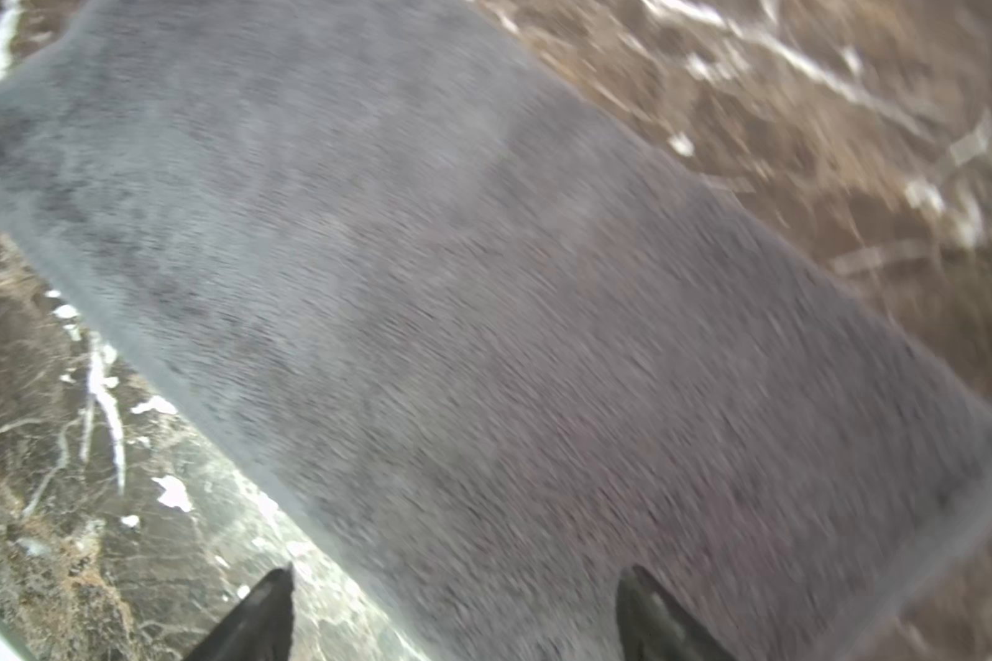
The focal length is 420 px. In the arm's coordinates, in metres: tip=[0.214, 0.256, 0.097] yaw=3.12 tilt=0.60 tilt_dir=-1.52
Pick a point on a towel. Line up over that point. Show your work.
Towel: at (360, 138)
Spot straight below the gripper: (459, 503)
Gap right in the picture ≈ -0.043 m
Gap up in the picture ≈ 0.153 m
Picture right, in the arm's axes = (cos(yaw), sin(yaw)) = (cos(3.12), sin(3.12)) = (-1.000, 0.022)
Picture up, in the arm's axes = (-sin(yaw), cos(yaw)) = (-0.022, -1.000)
Move = gap right × picture right + gap up × picture up = -0.043 × (-1.000, 0.022) + 0.153 × (-0.022, -1.000) = (0.040, -0.154) m
Target = tip + move = (0.214, 0.256) + (0.040, -0.154) = (0.254, 0.102) m
Length of the move = √(0.040² + (-0.154)²) = 0.159 m
Lined up before the move (within 0.02 m)? 0.159 ≥ 0.02, so no
